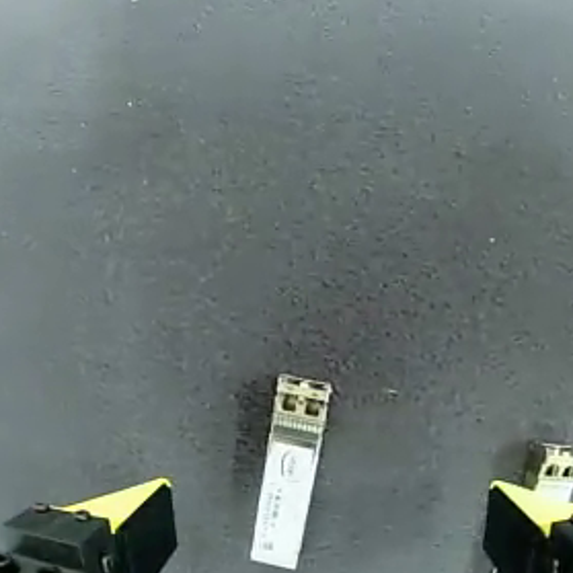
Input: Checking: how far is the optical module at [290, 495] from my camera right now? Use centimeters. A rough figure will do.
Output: 11 centimeters.
